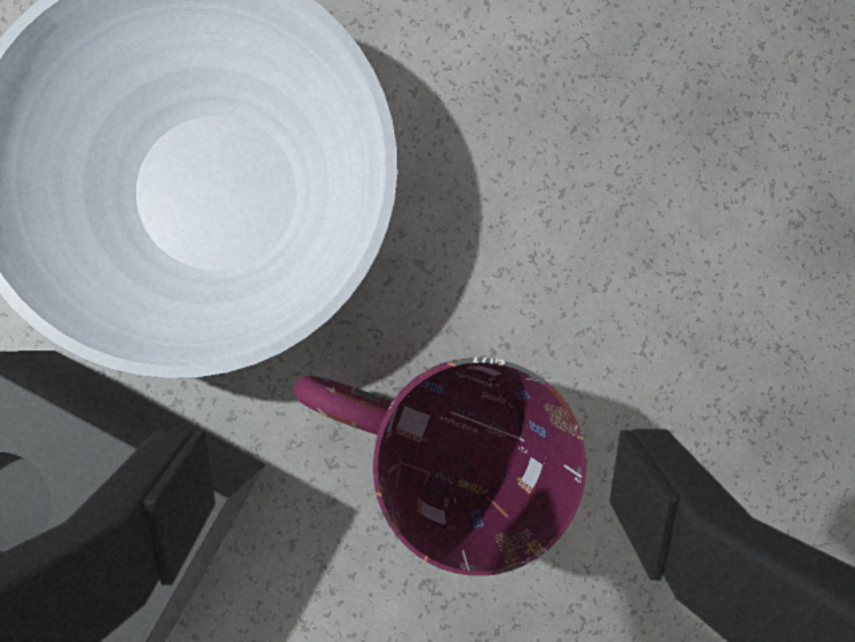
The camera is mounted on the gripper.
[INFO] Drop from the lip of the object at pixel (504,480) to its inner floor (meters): 0.064
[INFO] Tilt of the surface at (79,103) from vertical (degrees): 48
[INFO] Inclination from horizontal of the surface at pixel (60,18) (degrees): 63
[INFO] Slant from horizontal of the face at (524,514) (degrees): 85
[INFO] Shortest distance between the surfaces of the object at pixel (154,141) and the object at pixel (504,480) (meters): 0.013
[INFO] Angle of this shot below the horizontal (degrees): 85
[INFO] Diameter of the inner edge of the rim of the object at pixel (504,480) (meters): 0.071
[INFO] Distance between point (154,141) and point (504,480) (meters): 0.222
